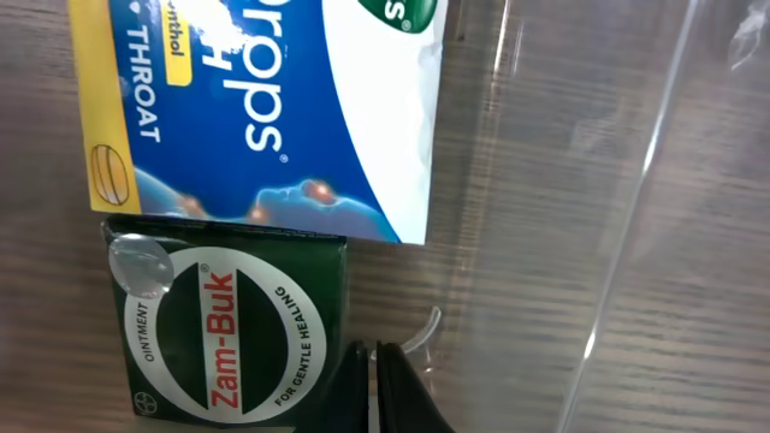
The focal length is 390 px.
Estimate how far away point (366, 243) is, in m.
0.129
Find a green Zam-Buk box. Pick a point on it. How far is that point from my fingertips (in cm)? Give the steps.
Where the fingertips would meet: pixel (380, 358), depth ≈ 9.5 cm
Green Zam-Buk box: pixel (231, 292), depth ≈ 9.8 cm
Ahead = object depth − fingertip depth = 9.8 − 9.5 = 0.3 cm
Right of the fingertips ≈ -3.8 cm
Down from the fingertips ≈ -1.5 cm
Straight-line distance = √(ahead² + right² + down²) = √(0.3² + (-3.8)² + (-1.5)²) = 4.1 cm
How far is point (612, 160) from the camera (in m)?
0.122
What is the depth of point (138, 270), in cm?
9.8
